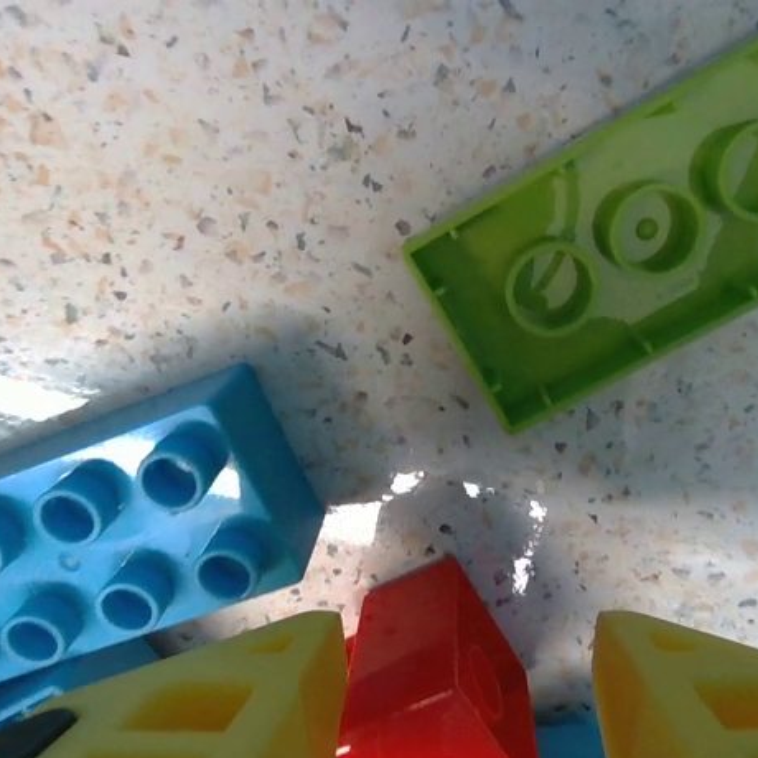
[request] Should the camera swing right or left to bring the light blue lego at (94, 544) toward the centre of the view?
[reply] Left.
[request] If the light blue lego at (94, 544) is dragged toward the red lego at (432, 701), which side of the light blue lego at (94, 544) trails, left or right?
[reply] Left.
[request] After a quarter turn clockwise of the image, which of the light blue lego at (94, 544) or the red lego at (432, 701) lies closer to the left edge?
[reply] The red lego.
